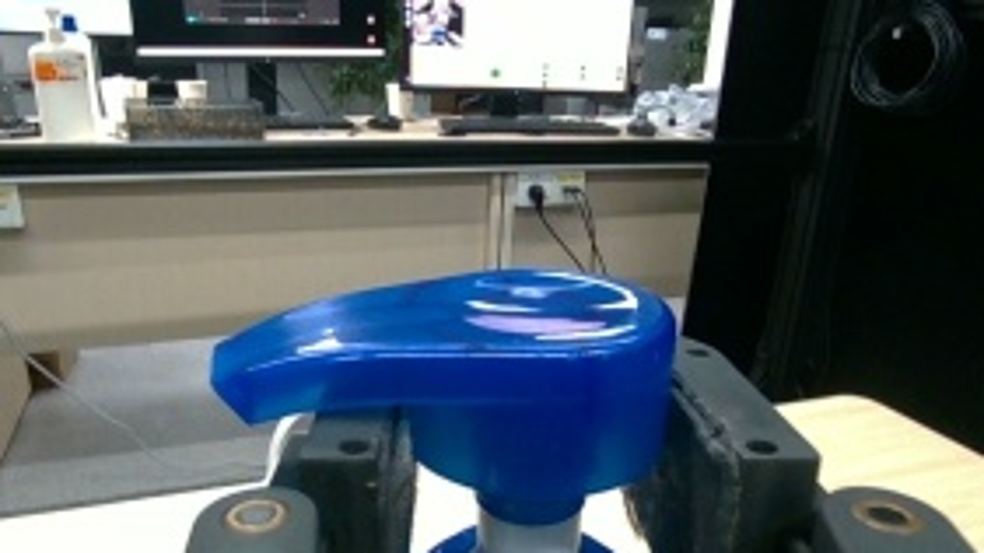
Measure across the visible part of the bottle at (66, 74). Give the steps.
Real size ≈ 9.5 cm
Edges: (32, 79), (87, 71)
Size in the image = √((87 − 32)² + (79 − 71)²) = 56 px
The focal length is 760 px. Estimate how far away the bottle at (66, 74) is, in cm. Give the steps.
Depth = focal length × real size ÷ size in the image = 760 × 9.5 ÷ 56 = 128.9 cm
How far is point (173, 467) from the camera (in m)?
1.773
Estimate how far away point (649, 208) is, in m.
1.855
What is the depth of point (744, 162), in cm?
137.5
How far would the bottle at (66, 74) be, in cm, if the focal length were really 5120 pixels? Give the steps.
Depth = focal length × real size ÷ size in the image = 5120 × 9.5 ÷ 56 = 868.6 cm
